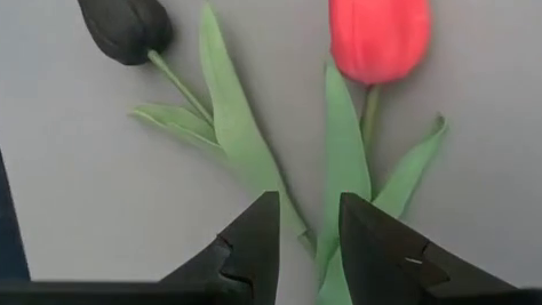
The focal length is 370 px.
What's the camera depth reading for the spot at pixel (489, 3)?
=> 11.1 cm.
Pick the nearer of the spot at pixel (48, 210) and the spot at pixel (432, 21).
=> The spot at pixel (432, 21).
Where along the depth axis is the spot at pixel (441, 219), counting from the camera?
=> 12.1 cm.
